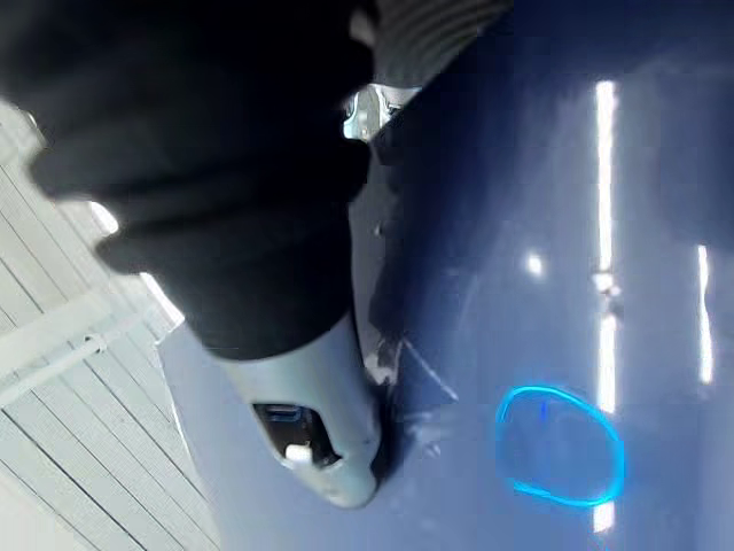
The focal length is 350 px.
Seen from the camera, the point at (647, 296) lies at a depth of 84 mm.
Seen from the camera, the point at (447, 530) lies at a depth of 114 mm.
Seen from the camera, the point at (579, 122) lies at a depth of 90 mm.
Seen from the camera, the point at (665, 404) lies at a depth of 82 mm.
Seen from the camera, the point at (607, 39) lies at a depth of 85 mm.
